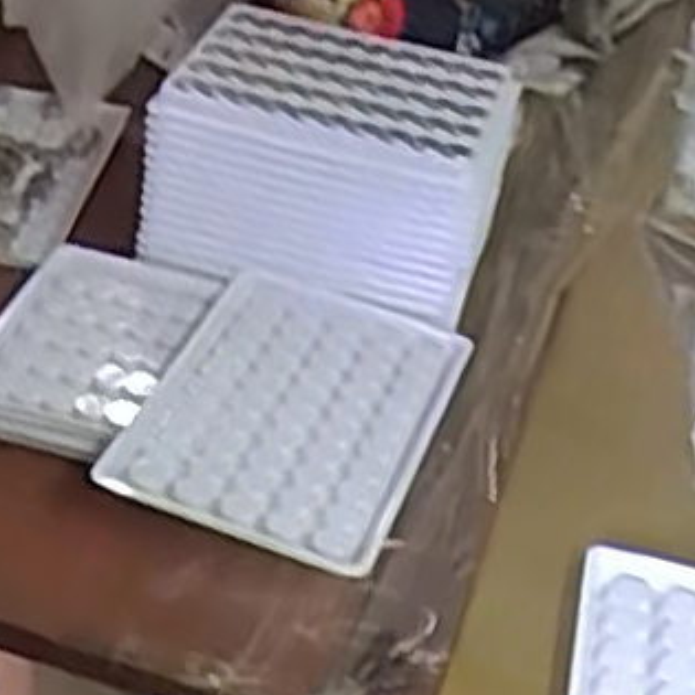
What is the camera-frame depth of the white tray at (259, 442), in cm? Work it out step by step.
Edges: (160, 377), (418, 471)
Physical size across the view ~ 9.4 cm
Size in pixels = sqrt((418 - 160)**2 + (471 - 377)**2) = 275 px
Focal length ~ 1430 px
Distance from the camera = focal length * physical size / size in pixels = 1430 * 9.4 / 275 = 48.9 cm
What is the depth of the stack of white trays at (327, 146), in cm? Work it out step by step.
Edges: (145, 118), (497, 202)
Physical size across the view ~ 14.3 cm
Size in pixels = sqrt((497 - 145)**2 + (202 - 118)**2) = 362 px
Distance from the camera = focal length * physical size / size in pixels = 1430 * 14.3 / 362 = 56.5 cm
